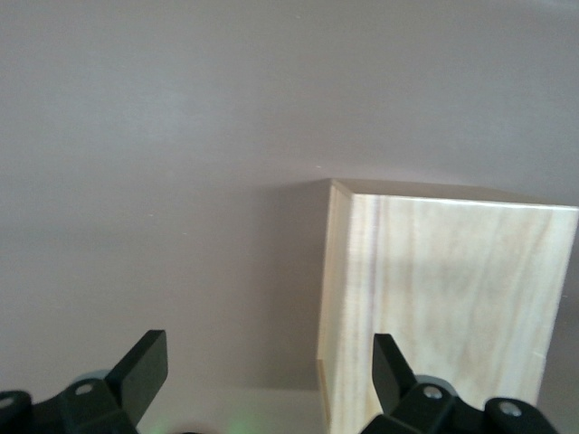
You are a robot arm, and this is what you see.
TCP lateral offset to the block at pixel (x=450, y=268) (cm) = 19.4 to the right
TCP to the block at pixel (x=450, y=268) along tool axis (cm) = 24.1
